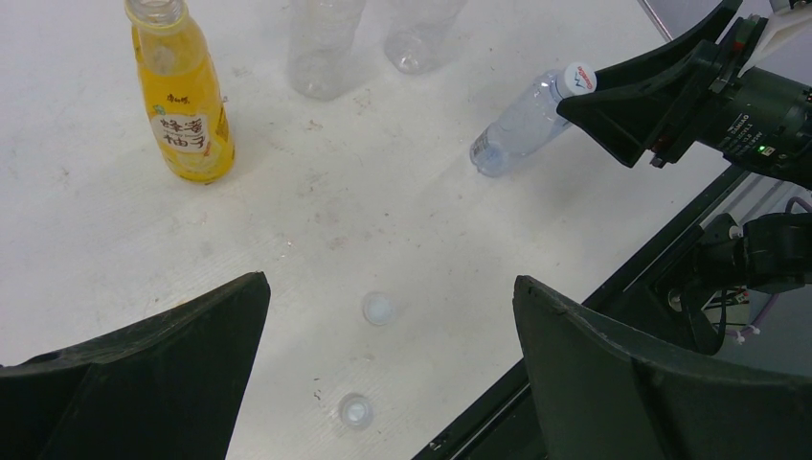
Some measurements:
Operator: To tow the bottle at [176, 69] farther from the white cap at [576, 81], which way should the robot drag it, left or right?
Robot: left
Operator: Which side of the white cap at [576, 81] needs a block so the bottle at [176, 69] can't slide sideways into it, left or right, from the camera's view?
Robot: left
